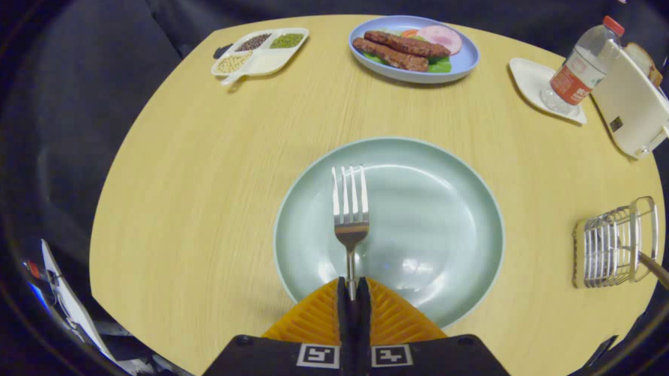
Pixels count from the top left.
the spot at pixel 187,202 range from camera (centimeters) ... 26.4
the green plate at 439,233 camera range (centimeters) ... 21.1
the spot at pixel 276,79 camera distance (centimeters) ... 33.2
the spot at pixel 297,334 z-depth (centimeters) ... 8.2
